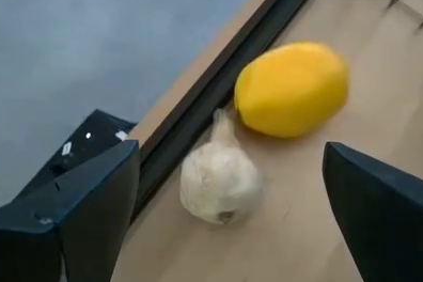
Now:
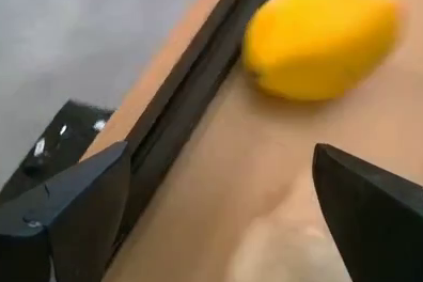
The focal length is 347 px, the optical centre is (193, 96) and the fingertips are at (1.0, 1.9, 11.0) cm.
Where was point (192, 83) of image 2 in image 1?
[194, 112]
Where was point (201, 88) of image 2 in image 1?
[200, 116]
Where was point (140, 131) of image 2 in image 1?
[152, 143]
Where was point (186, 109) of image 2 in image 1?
[186, 131]
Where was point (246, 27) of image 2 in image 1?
[237, 76]
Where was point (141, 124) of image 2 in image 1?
[154, 136]
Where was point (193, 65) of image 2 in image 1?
[196, 99]
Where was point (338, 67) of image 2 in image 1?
[298, 115]
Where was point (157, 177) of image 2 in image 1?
[159, 181]
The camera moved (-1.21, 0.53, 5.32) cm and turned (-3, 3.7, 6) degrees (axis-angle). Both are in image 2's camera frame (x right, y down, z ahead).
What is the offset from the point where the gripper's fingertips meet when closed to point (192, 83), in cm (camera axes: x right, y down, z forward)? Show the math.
Same point in image 1: (194, 112)
Lens distortion: small
Without the rotation = (194, 112) rotated by (3, -3.7, -6) degrees = (172, 95)
Disparity in x = 172 − 192 = -20 px
Pixels from centre = 172 − 193 = -21 px
Depth = (focal length × move right − pixels from centre × move ahead) / disparity = (347 × (-1.21) − (-21) × 5.32) / (-20) = (-419.87 − (-111.72)) / (-20) = -308.15 / (-20) = 15.4 cm
Right of the camera = (x − centre x) × depth / focal length = (192 − 193) × 15.4 / 347 = 0.0 cm
Down from the camera = (y − centre y) × depth / focal length = (83 − 96) × 15.4 / 347 = -0.6 cm
Offset = (right, down, depth) − fingertips = (0.0, -0.6, 15.4) − (1.0, 1.9, 11.0) = (-1.0, -2.5, 4.4) cm
Between the fingers? no
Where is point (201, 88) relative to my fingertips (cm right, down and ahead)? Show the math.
Same point in image 1: (200, 116)
Lens distortion: small
Without the rotation = (200, 116) rotated by (3, -3.7, -6) degrees = (179, 98)
Disparity in x = 179 − 201 = -22 px
Pixels from centre = 179 − 193 = -14 px
Depth = (focal length × move right − pixels from centre × move ahead) / disparity = (347 × (-1.21) − (-14) × 5.32) / (-22) = (-419.87 − (-74.48)) / (-22) = -345.39 / (-22) = 15.7 cm
Right of the camera = (x − centre x) × depth / focal length = (201 − 193) × 15.7 / 347 = 0.4 cm
Down from the camera = (y − centre y) × depth / focal length = (88 − 96) × 15.7 / 347 = -0.4 cm
Offset = (right, down, depth) − fingertips = (0.4, -0.4, 15.7) − (1.0, 1.9, 11.0) = (-0.6, -2.3, 4.7) cm
Between the fingers? no
